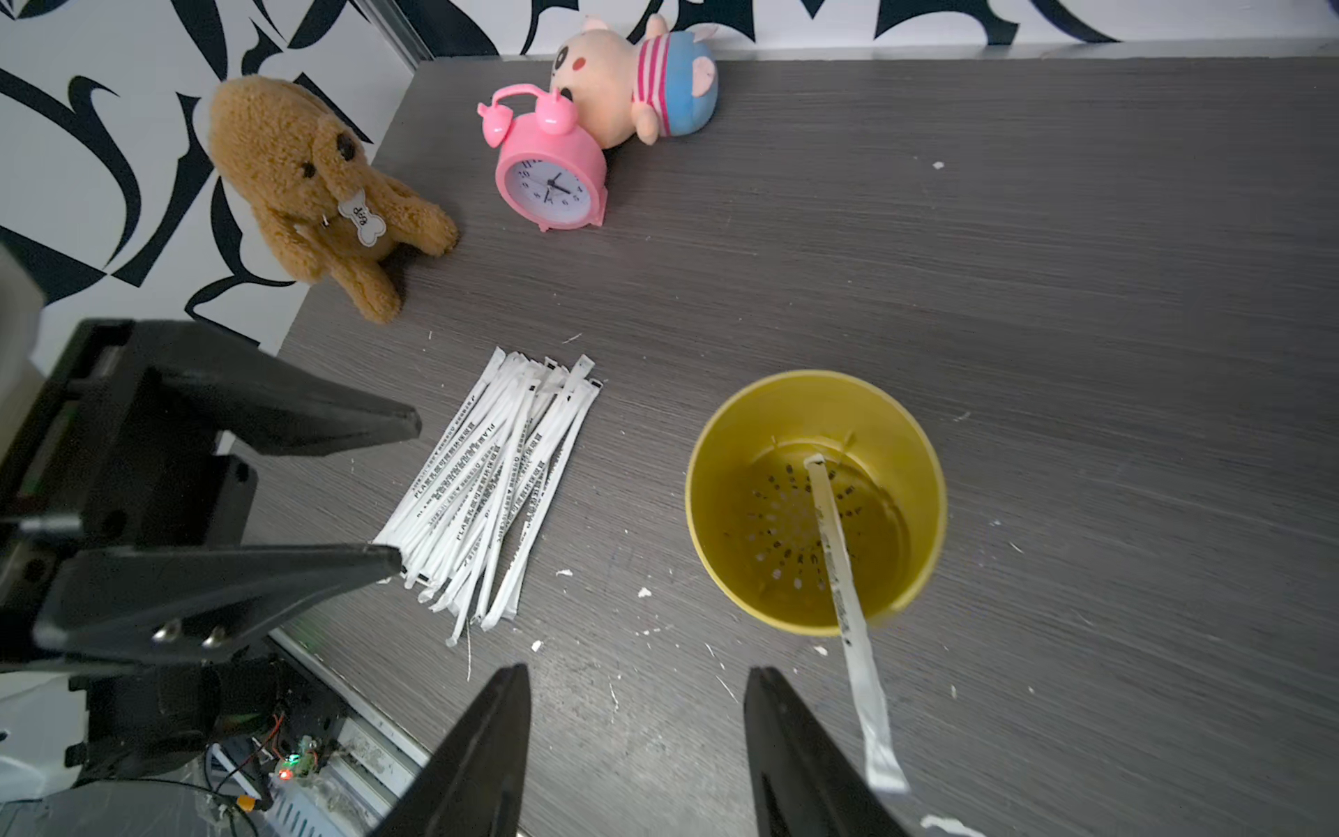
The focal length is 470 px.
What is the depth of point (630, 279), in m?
0.474
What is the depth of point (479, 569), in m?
0.432
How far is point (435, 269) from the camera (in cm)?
57.0
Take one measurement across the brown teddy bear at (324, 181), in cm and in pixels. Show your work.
Real size ≈ 12.2 cm
Edge pixels: (268, 244), (359, 143)
Apparent size = √((359 - 268)² + (244 - 143)²) = 136 px
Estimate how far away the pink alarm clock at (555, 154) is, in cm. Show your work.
Real size ≈ 9.8 cm
Edge pixels: (496, 170), (598, 144)
Apparent size = √((598 - 496)² + (170 - 144)²) = 105 px
Depth = focal length × real size / apparent size = 470 × 9.8 / 105 = 43.9 cm
